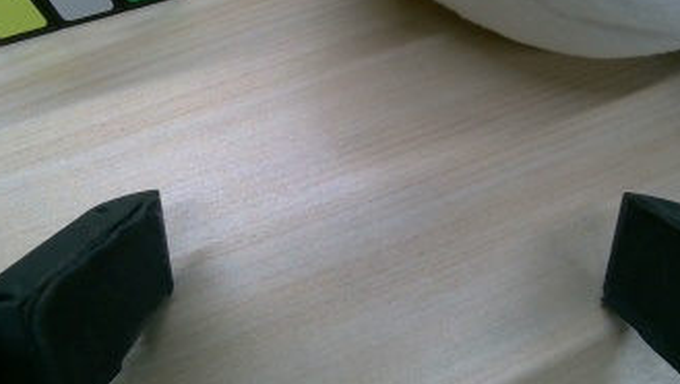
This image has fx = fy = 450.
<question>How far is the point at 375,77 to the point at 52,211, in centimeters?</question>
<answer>Approx. 8.6 centimeters</answer>
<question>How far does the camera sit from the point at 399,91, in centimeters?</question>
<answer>Approx. 11.9 centimeters</answer>
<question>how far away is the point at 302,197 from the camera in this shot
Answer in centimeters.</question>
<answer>Approx. 10.6 centimeters</answer>
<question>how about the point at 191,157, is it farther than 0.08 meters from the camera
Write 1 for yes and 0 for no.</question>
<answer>1</answer>
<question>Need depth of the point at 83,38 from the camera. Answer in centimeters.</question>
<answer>Approx. 12.9 centimeters</answer>
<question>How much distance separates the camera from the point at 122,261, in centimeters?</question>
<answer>Approx. 7.0 centimeters</answer>
